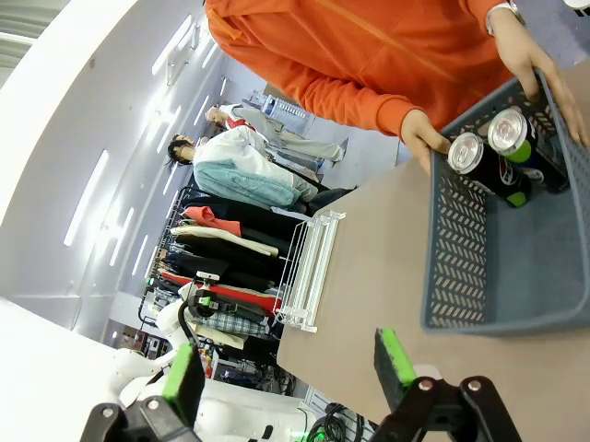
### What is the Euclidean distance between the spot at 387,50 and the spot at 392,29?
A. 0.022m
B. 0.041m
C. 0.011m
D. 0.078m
B. 0.041m

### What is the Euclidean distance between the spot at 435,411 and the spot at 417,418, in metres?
0.011m

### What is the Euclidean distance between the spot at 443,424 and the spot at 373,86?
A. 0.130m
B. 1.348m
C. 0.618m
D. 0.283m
C. 0.618m

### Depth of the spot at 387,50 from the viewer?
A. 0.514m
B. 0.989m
A. 0.514m

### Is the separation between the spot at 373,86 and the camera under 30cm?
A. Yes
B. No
B. No

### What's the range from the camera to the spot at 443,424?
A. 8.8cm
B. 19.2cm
A. 8.8cm

